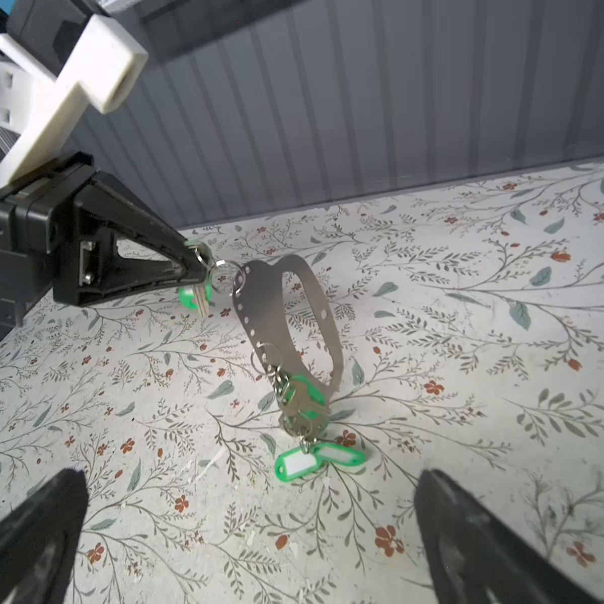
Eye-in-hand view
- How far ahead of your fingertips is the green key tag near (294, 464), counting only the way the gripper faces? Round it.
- The green key tag near (294, 464) is 14 centimeters ahead.
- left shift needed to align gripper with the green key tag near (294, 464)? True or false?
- False.
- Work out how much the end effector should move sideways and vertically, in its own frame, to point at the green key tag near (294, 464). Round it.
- In the gripper's frame, pointing the fingers straight at the green key tag near (294, 464) calls for a shift of 4 centimeters to the right and 17 centimeters down.
